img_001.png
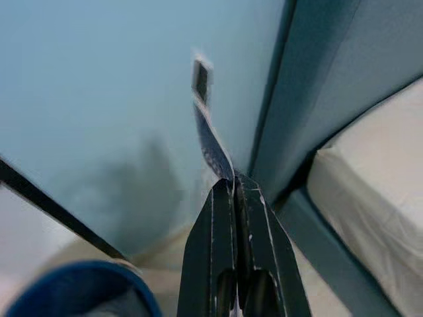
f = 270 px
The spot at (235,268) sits 3 in from the camera.
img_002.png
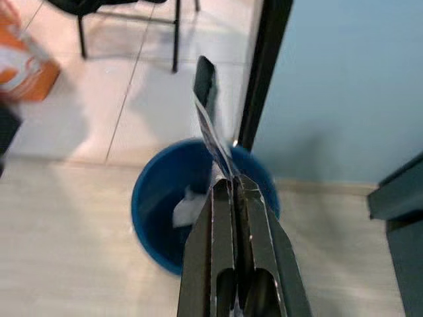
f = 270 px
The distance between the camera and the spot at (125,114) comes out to 40 in.
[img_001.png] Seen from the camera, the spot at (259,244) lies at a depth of 3 in.
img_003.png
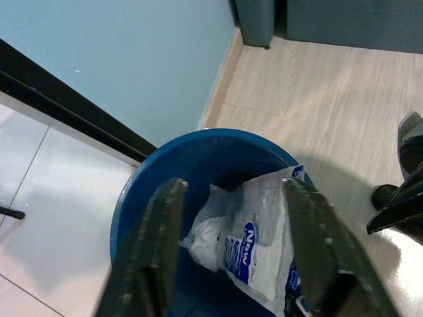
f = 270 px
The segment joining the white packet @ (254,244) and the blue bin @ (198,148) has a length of 7 in.
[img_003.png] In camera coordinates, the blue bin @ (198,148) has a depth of 17 in.
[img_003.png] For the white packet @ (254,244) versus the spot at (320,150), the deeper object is the spot at (320,150).
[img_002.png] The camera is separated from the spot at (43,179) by 35 in.
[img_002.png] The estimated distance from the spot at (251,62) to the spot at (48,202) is 30 in.
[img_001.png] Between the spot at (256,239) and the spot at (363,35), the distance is 16 in.
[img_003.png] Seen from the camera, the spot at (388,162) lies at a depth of 24 in.
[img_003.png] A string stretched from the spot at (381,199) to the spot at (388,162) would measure 4 in.
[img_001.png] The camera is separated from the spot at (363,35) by 14 in.
